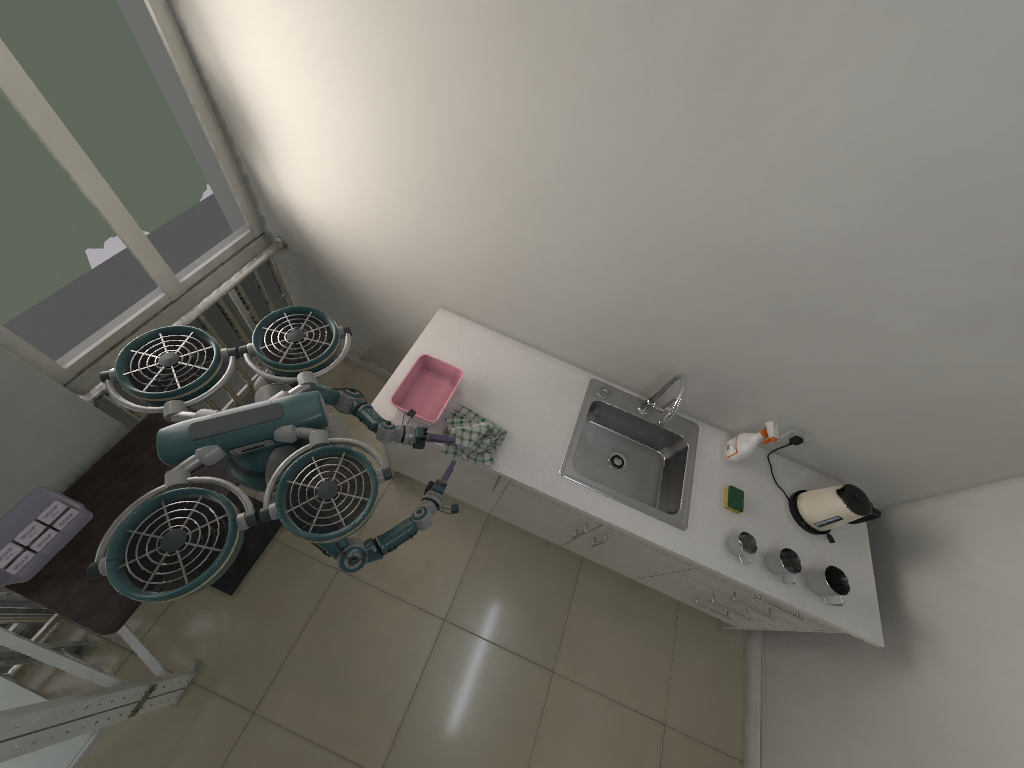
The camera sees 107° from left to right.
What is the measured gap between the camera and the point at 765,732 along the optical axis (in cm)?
185.5

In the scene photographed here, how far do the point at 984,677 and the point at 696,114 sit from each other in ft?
6.403

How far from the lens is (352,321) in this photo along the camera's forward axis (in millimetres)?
2210

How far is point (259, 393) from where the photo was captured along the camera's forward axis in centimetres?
115.4

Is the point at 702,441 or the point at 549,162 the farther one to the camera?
the point at 702,441

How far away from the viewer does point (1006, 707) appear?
1.166 meters

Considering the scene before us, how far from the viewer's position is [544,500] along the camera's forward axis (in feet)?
5.348

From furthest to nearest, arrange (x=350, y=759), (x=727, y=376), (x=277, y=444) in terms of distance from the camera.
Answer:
(x=350, y=759) → (x=727, y=376) → (x=277, y=444)

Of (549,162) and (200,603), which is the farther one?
(200,603)

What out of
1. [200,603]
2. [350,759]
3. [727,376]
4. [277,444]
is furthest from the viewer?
[200,603]

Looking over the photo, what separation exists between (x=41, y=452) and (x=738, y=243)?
7.423ft

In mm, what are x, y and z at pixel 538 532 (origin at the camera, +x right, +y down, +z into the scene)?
(141, 792, 2043)

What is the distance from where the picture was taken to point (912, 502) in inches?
65.41

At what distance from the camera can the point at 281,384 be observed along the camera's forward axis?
1.189m

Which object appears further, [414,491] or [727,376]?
[414,491]

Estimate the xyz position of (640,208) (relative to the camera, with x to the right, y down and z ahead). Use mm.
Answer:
(378, -516, 1127)

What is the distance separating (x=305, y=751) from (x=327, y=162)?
7.831 ft

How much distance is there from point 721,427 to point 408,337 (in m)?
1.638

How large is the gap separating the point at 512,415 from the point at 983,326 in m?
1.418

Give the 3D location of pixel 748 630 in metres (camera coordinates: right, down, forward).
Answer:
(1.351, 1.408, 2.188)

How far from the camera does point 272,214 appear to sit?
174.7 cm

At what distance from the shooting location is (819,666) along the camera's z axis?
1744 mm

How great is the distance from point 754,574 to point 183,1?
2676mm
